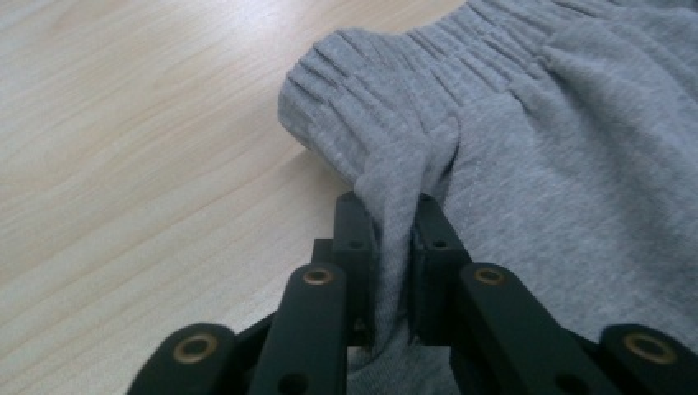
| sensor-to-spot at (484,79) distance (mm) | 130 |
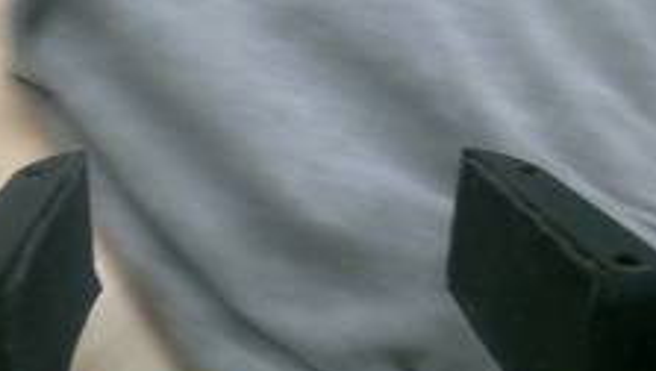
| sensor-to-spot at (280,178) distance (mm) | 115 |
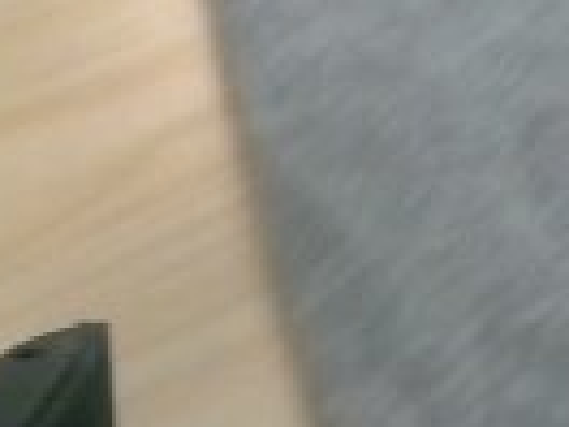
| sensor-to-spot at (385,144) distance (mm) | 174 |
